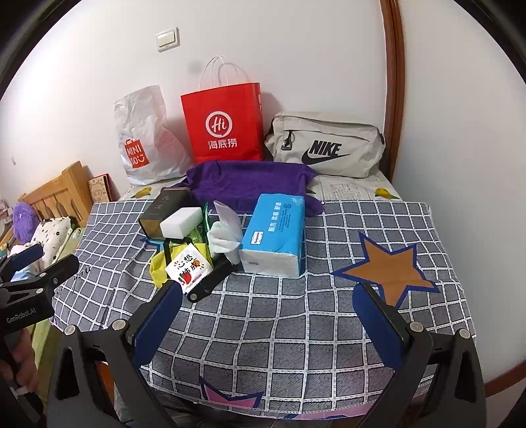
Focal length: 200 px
Against the yellow pouch, is the purple cloth located at (236, 183) positioned right or left in this shot?
=> Right
To end up at the purple cloth located at (236, 183), does the tissue pack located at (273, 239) have to move farther from the camera or closer to it?
=> Farther
If the robot picked up the yellow pouch, which horizontal direction would it need to carry it to reach the tissue pack?
=> Right
which direction in depth does the yellow pouch travel to get to the red paper bag located at (223, 118): farther from the camera or closer to it?
=> Farther
Is the tissue pack thinner than 2 inches across? (Y/N)
=> N
Which vertical direction in the image is the red paper bag located at (223, 118) from the yellow pouch? Answer up or down.
=> Up
